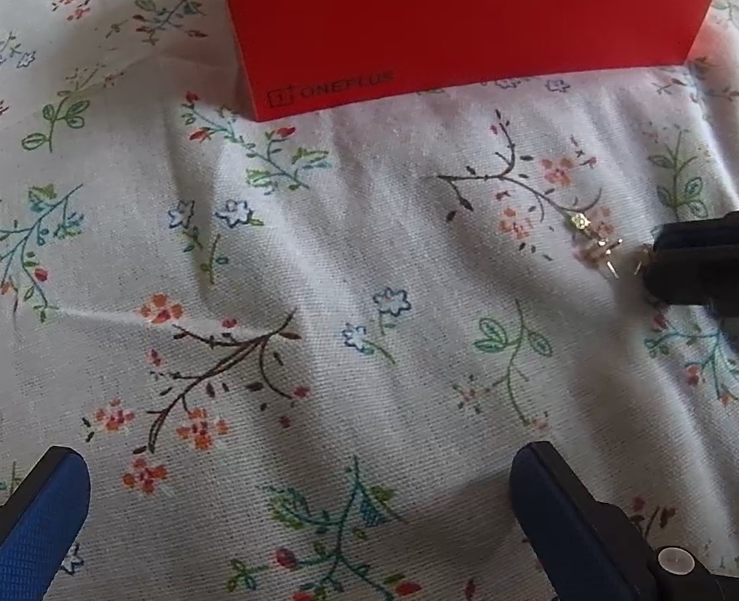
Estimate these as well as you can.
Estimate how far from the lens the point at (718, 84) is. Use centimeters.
17.4
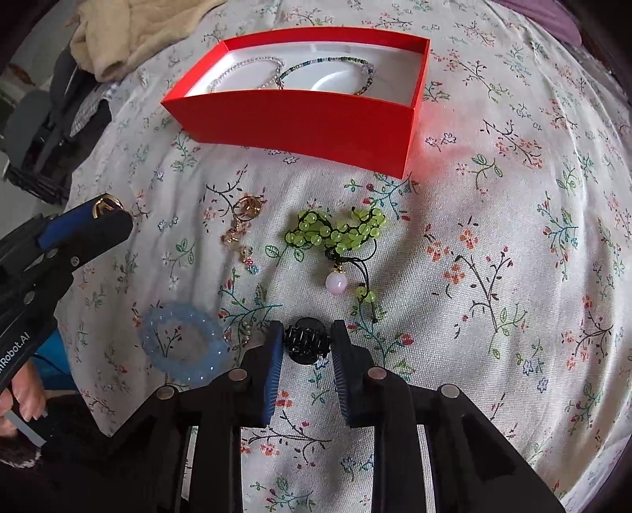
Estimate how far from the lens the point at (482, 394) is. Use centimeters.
9.0
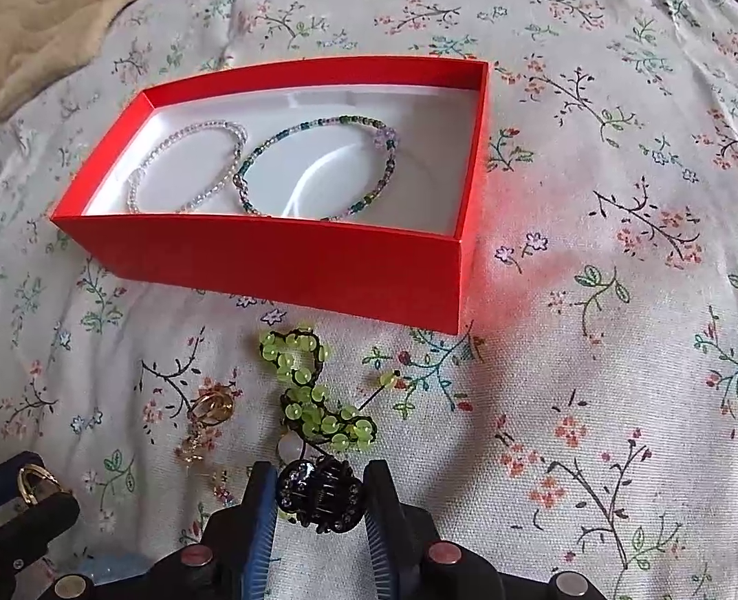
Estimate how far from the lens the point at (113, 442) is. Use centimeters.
15.8
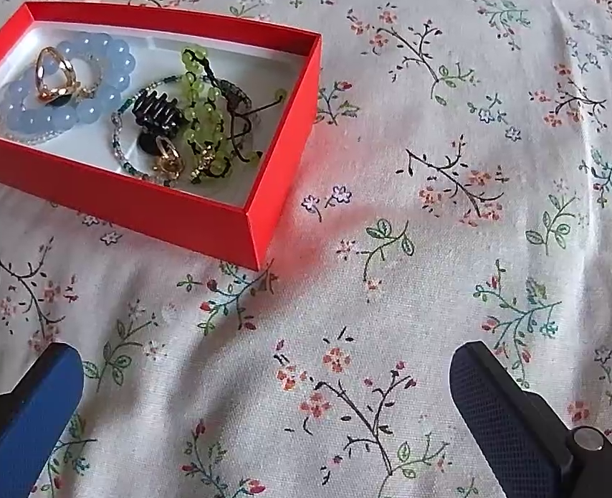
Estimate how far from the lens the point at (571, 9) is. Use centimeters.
24.9
